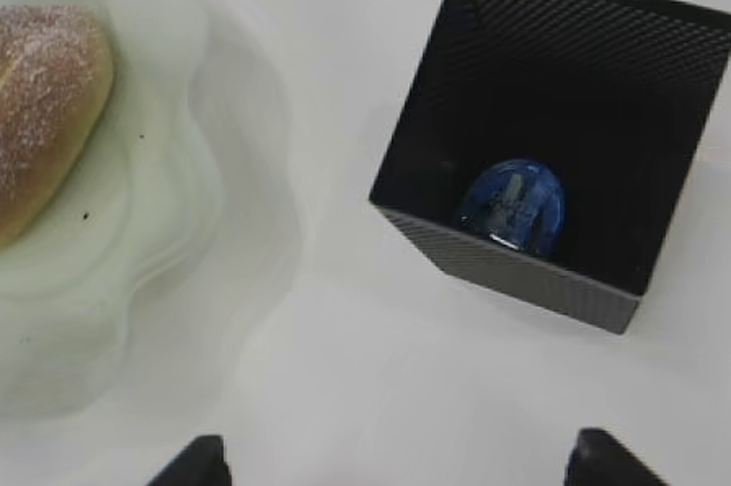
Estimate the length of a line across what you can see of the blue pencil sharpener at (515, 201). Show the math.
Real size ≈ 3.4 cm
Edges: (472, 184), (564, 221)
Apparent size = √((564 - 472)² + (221 - 184)²) = 99 px
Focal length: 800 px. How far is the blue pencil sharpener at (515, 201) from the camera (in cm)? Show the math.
Distance = focal length × real size / apparent size = 800 × 3.4 / 99 = 27.5 cm
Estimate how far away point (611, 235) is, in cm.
28.1
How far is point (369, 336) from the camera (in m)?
0.31
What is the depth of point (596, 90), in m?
0.24
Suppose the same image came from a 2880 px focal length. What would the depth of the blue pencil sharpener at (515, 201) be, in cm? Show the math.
Distance = focal length × real size / apparent size = 2880 × 3.4 / 99 = 98.9 cm
